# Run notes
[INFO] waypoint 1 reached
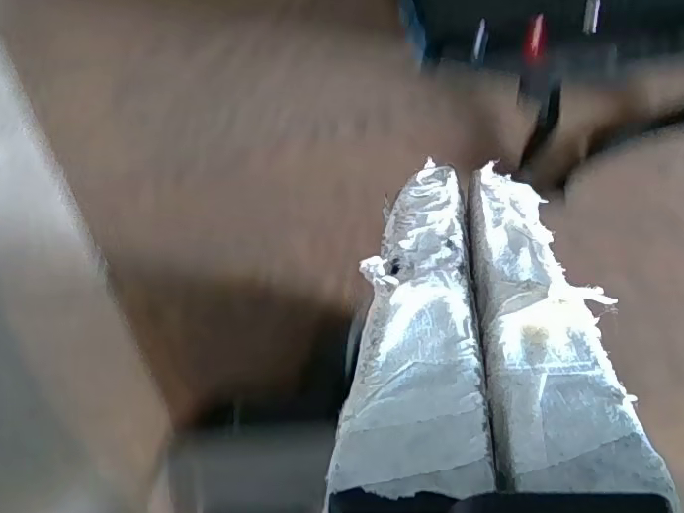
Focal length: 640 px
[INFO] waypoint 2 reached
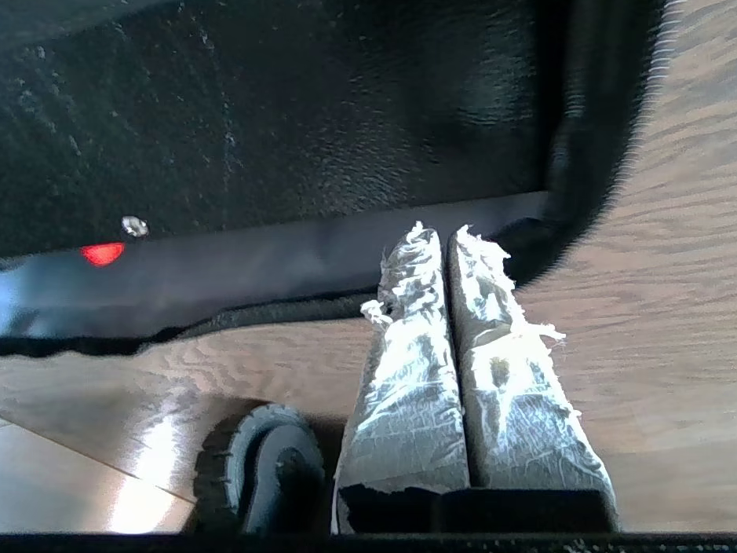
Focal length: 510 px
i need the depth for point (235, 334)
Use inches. 18.5 inches
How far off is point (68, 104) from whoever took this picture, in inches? 12.2 inches
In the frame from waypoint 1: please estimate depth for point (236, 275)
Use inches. 34.4 inches
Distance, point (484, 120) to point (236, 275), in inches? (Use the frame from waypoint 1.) 15.6 inches
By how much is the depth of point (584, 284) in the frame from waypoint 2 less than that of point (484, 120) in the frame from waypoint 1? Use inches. 11.6 inches
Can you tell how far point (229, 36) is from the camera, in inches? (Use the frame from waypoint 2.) 10.5 inches
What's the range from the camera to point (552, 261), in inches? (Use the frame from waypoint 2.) 13.9 inches
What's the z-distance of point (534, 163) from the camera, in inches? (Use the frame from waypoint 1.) 25.8 inches
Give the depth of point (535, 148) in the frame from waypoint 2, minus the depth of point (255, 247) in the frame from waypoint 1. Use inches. -21.8 inches
